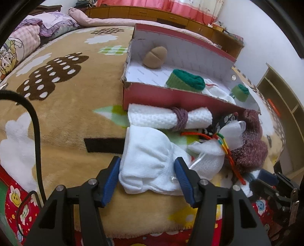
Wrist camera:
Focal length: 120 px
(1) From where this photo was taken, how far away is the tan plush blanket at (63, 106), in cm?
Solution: 13.7 cm
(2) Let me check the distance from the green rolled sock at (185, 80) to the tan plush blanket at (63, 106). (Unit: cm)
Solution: 17.4 cm
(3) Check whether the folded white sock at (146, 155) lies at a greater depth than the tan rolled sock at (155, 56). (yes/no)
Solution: no
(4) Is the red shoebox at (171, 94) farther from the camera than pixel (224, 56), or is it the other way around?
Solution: pixel (224, 56)
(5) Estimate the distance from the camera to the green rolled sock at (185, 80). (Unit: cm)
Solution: 12.9 cm
